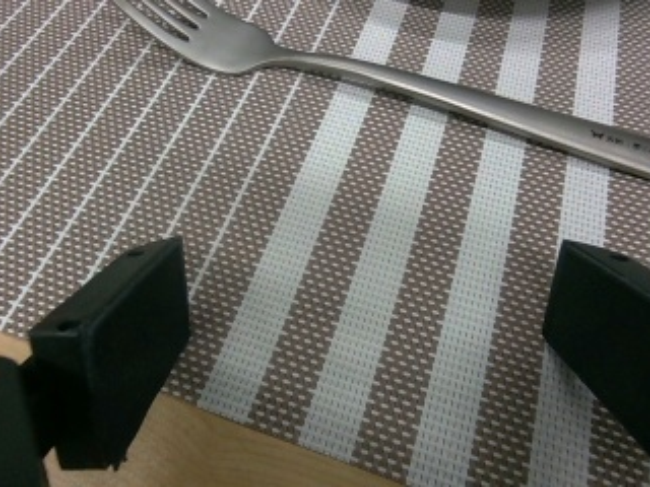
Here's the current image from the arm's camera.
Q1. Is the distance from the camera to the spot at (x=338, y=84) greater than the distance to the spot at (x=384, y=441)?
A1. yep

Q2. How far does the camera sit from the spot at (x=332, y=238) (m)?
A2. 0.111

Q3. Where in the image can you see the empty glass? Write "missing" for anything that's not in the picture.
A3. missing

